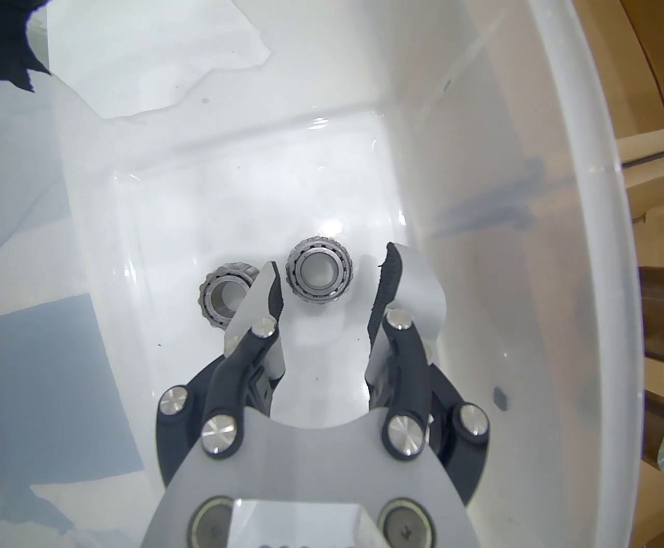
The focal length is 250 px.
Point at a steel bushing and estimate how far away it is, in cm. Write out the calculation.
Pixel: (319, 267)
Edges: (319, 236), (319, 302)
Size in the image = 302 − 236 = 66 px
True size ≈ 3.6 cm
Depth = focal length × true size / size in the image = 250 × 3.6 / 66 = 13.6 cm
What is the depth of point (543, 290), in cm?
6.7
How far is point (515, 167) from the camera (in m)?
0.068
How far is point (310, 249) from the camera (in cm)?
13.3
